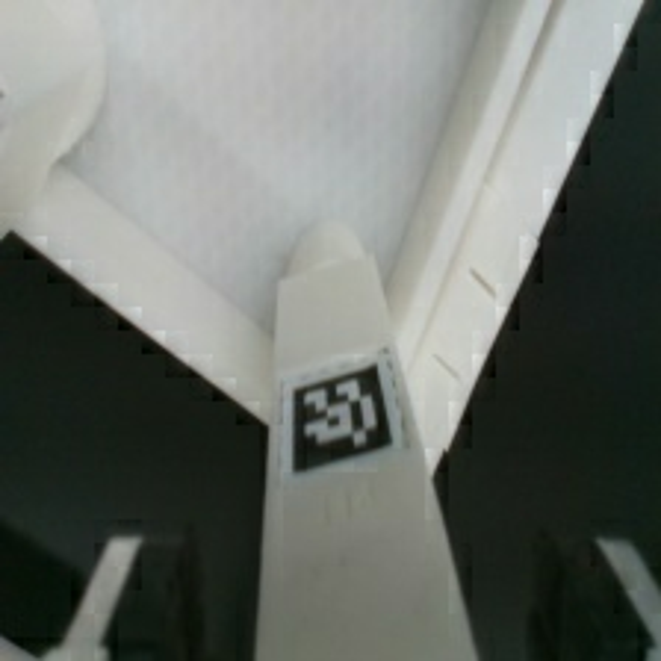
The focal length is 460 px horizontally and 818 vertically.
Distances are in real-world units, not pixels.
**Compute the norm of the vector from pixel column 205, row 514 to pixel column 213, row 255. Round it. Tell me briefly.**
approx 0.07 metres

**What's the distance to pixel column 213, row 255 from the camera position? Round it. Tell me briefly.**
Roughly 0.17 metres from the viewpoint.

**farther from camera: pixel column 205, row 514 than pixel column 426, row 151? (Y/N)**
Y

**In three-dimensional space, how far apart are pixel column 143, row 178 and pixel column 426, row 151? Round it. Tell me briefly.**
0.10 metres or so.

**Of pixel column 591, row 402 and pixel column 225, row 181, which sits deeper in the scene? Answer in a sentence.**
Pixel column 591, row 402 sits farther back.

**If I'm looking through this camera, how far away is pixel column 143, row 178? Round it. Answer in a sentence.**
Pixel column 143, row 178 sits about 0.16 metres away.

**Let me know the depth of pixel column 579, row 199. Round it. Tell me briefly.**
Roughly 0.18 metres from the viewpoint.

